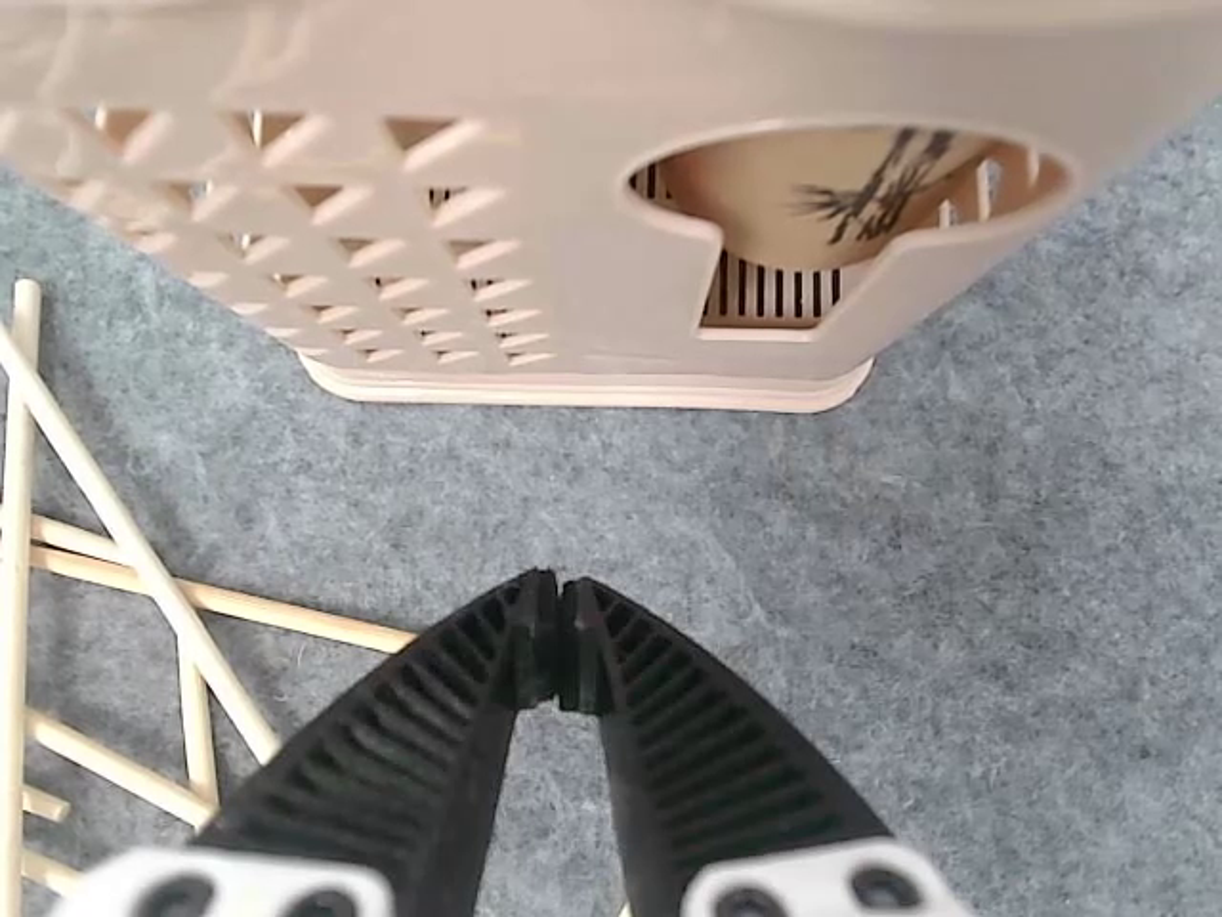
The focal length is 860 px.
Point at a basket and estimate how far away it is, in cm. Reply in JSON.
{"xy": [480, 115], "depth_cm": 8.5}
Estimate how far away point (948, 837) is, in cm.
20.0
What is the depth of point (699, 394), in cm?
20.7
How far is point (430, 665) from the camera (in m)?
0.10
